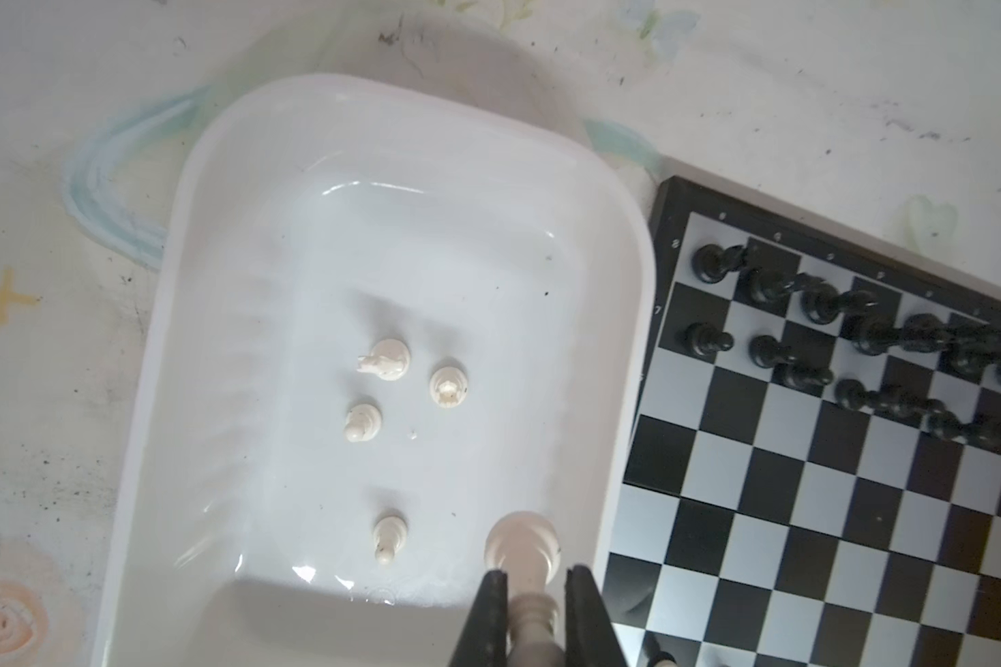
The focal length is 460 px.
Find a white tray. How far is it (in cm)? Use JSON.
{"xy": [374, 210], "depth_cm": 21.5}
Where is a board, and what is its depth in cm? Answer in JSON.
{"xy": [829, 546], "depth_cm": 24.5}
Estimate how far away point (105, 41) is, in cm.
20.0
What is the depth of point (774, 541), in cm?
24.0
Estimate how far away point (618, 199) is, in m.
0.170
